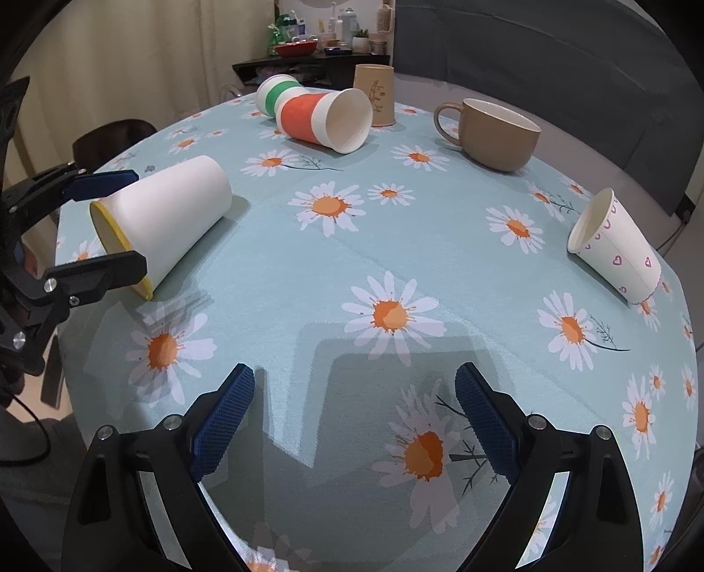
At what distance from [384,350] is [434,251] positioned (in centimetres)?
8.0

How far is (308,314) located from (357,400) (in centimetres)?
5.2

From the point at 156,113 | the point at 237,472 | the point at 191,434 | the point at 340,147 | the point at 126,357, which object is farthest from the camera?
the point at 156,113

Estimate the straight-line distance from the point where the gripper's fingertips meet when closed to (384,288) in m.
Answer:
0.050

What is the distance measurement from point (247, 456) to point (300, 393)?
0.130 feet

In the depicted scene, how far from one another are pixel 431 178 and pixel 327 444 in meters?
0.232

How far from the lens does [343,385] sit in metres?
0.121

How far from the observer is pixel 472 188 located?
229 millimetres

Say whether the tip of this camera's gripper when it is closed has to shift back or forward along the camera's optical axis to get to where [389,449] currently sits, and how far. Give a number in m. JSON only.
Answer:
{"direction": "back", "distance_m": 0.026}

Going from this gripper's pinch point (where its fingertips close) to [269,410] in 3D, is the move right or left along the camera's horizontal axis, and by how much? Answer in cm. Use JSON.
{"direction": "left", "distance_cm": 3.9}

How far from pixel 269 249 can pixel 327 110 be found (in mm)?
145

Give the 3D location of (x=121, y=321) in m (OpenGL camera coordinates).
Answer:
(-0.156, -0.019, -0.133)

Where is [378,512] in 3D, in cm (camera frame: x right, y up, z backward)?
(1.1, -9.2, -8.6)

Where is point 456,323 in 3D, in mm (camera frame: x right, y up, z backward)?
(58, -17, -142)

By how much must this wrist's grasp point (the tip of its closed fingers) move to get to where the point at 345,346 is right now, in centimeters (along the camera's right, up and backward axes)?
(-0.4, 1.0, -0.3)

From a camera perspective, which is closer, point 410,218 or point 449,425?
point 449,425

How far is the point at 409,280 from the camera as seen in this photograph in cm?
15.8

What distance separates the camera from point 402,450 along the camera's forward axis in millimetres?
103

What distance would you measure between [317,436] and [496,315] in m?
0.119

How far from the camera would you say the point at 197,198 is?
0.145m

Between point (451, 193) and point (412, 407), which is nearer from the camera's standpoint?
point (412, 407)

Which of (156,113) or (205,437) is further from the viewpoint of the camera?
(156,113)

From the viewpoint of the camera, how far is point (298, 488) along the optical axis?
0.300 feet

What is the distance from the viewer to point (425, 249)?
0.174 metres

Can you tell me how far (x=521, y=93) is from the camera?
1.778 feet

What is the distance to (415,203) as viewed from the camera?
20.5cm

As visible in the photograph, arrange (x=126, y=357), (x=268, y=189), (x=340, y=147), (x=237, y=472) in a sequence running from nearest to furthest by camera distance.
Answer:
(x=237, y=472)
(x=126, y=357)
(x=268, y=189)
(x=340, y=147)
